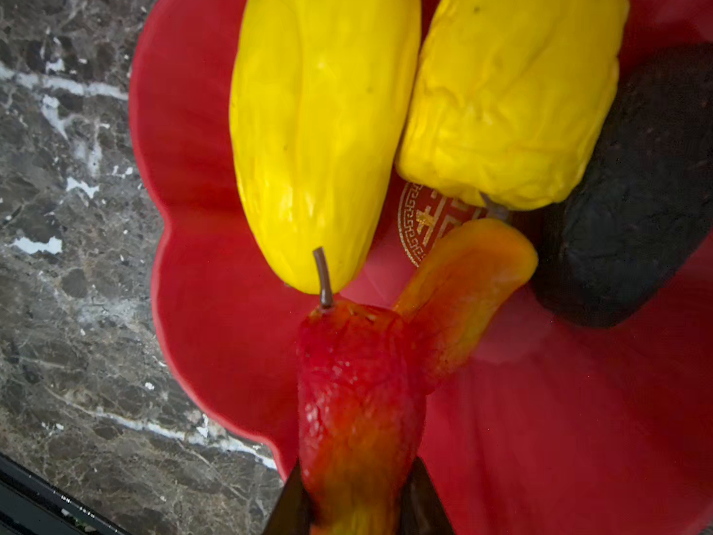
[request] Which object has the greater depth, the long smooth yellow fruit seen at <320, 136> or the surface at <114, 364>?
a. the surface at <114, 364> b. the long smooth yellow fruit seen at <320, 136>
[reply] a.
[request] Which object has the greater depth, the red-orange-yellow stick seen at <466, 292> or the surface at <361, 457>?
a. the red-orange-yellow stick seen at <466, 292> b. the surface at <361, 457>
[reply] a.
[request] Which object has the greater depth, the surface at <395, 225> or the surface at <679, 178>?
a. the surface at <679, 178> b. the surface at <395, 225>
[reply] b.
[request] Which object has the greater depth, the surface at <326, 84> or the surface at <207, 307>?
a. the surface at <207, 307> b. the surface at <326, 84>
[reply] a.
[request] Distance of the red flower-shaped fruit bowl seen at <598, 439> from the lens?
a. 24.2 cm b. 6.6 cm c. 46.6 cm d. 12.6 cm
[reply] d.
